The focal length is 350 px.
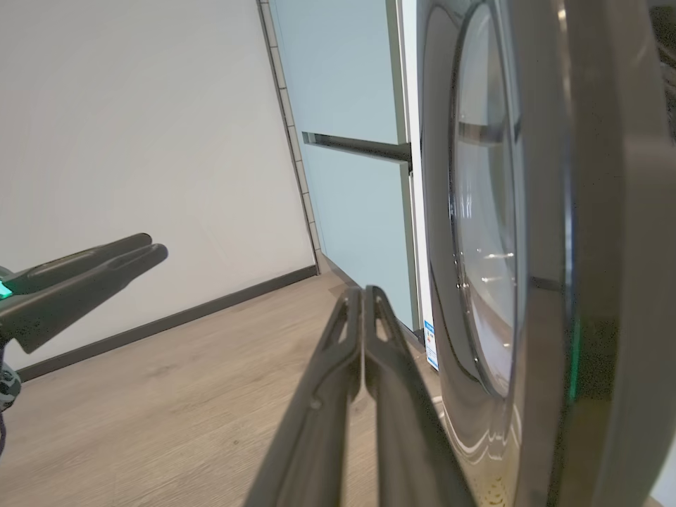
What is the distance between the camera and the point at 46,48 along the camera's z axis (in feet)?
2.775

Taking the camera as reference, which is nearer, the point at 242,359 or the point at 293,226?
the point at 242,359

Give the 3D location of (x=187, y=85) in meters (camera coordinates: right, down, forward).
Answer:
(-0.426, -0.476, 0.988)

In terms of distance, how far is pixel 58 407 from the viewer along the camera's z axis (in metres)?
0.861

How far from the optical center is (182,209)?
109.6 centimetres

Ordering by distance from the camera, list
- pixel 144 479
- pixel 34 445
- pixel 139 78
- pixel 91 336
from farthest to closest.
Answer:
1. pixel 91 336
2. pixel 139 78
3. pixel 34 445
4. pixel 144 479

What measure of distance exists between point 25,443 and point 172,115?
880 mm

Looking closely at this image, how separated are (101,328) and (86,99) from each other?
665mm

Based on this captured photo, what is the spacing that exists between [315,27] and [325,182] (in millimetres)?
393

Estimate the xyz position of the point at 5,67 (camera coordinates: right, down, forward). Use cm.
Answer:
(-80.3, -44.9, 83.0)

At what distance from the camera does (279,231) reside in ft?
4.071

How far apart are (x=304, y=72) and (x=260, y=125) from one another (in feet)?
0.848

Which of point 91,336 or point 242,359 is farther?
point 91,336

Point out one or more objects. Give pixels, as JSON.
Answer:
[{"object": "door", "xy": [550, 232]}]

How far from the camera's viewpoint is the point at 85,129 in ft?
3.071

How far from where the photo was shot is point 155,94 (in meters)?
0.967

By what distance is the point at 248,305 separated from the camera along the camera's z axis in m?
1.174

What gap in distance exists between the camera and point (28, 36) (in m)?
0.825
